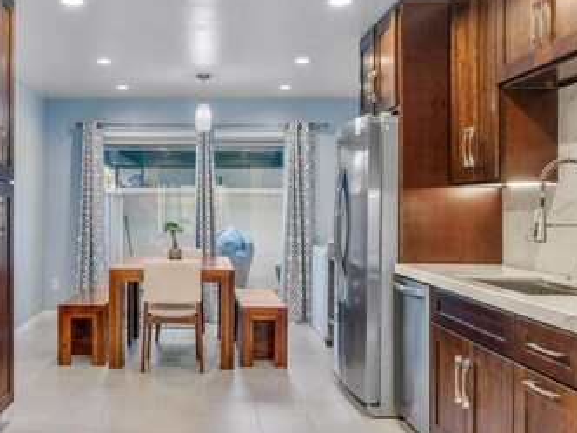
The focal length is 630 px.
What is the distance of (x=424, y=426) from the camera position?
11.2 ft

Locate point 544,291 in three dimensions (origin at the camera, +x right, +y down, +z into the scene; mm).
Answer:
(1067, 316, 2853)

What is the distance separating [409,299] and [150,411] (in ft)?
5.48

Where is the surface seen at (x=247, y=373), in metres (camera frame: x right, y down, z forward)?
(-0.32, 1.19, 4.78)

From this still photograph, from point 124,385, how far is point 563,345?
3049 mm

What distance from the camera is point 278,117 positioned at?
7.06 metres

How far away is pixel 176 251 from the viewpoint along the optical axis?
17.3ft

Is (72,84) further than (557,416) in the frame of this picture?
Yes

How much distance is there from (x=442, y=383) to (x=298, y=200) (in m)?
3.91

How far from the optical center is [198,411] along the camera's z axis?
12.5ft

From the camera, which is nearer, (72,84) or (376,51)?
(376,51)

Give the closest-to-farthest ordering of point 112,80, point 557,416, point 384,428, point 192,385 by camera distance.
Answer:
point 557,416, point 384,428, point 192,385, point 112,80

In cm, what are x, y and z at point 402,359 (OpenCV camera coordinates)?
(64, 82, 377)

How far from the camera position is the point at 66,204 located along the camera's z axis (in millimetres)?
6696

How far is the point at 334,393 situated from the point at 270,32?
2522mm

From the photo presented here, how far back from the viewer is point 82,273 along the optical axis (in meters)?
6.55

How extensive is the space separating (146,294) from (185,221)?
2.55 meters

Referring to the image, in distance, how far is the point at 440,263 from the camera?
12.6 ft

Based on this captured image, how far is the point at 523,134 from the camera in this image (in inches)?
133

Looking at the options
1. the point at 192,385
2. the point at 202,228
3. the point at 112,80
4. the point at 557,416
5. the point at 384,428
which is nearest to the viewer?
the point at 557,416

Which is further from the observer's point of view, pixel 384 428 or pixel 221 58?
pixel 221 58

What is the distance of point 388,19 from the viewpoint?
4.01m

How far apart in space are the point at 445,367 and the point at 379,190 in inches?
44.2
